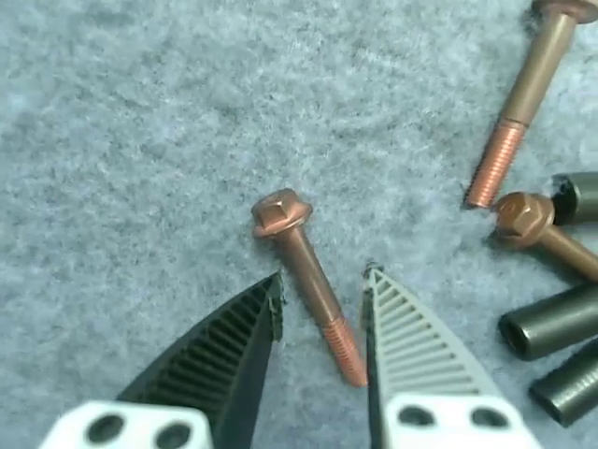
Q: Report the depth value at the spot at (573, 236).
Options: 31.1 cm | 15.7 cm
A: 15.7 cm
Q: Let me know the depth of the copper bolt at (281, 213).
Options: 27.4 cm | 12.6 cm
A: 12.6 cm
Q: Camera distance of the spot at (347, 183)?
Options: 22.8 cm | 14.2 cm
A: 14.2 cm
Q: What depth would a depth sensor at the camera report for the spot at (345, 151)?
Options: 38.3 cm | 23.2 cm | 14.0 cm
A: 14.0 cm
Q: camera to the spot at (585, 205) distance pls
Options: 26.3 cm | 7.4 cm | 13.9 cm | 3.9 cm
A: 13.9 cm
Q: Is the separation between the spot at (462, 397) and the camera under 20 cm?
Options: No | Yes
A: Yes
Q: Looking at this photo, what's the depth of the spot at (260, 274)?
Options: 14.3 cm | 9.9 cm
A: 14.3 cm
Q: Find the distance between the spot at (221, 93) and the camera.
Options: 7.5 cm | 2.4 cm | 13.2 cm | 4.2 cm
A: 13.2 cm
